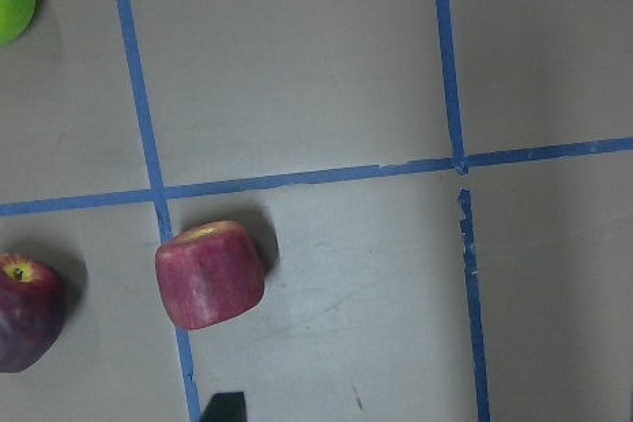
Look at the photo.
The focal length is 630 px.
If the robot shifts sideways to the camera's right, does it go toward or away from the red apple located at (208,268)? away from
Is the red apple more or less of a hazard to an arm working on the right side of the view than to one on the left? less
